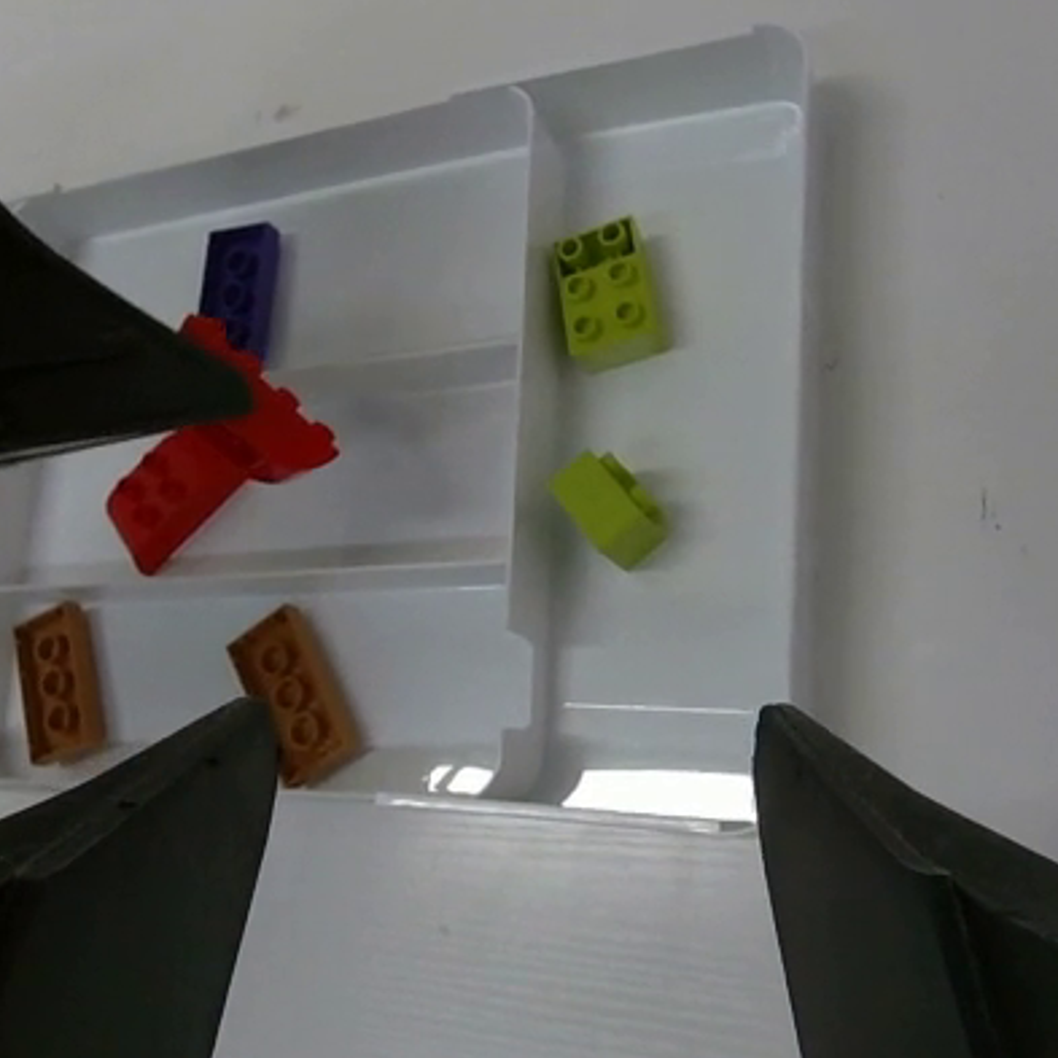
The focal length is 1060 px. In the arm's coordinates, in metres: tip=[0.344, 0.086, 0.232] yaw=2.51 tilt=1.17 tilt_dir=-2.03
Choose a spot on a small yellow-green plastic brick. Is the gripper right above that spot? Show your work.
Small yellow-green plastic brick: at (620, 518)
Where the gripper would land: (793, 807)
Error right in the image: about -0.045 m
Error up in the image: about 0.091 m
Image right, in the arm's axes = (cos(yaw), sin(yaw)) = (cos(2.51), sin(2.51)) = (-0.807, 0.590)
Image up, in the arm's axes = (-sin(yaw), cos(yaw)) = (-0.590, -0.807)
Move = error right * image right + error up * image up = -0.045 * (-0.807, 0.590) + 0.091 * (-0.590, -0.807) = (-0.017, -0.100) m
Target = tip + move = (0.344, 0.086) + (-0.017, -0.100) = (0.327, -0.014) m
Distance to move = sqrt((-0.017)^2 + (-0.100)^2) = 0.101 m
Lined up (within 0.02 m)? 0.101 >= 0.02, so no
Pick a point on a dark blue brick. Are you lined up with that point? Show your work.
Dark blue brick: at (238, 294)
Where the gripper would land: (793, 807)
Error right in the image: about -0.222 m
Error up in the image: about 0.222 m
Image right, in the arm's axes = (cos(yaw), sin(yaw)) = (cos(2.51), sin(2.51)) = (-0.807, 0.590)
Image up, in the arm's axes = (-sin(yaw), cos(yaw)) = (-0.590, -0.807)
Move = error right * image right + error up * image up = -0.222 * (-0.807, 0.590) + 0.222 * (-0.590, -0.807) = (0.048, -0.310) m
Target = tip + move = (0.344, 0.086) + (0.048, -0.310) = (0.392, -0.224) m
Distance to move = sqrt(0.048^2 + (-0.310)^2) = 0.314 m
Lined up (within 0.02 m)? 0.314 >= 0.02, so no
